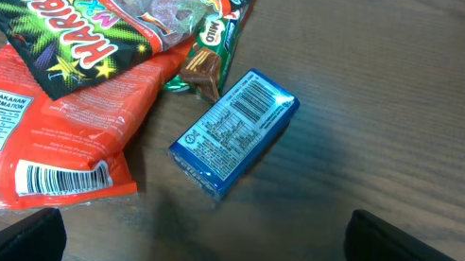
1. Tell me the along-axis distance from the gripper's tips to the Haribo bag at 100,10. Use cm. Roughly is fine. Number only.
14
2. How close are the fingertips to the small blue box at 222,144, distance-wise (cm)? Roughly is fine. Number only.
8
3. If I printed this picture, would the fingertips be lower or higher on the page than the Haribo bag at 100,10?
lower
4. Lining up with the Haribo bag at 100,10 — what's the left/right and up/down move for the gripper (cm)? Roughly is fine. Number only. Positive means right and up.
[-7, 5]
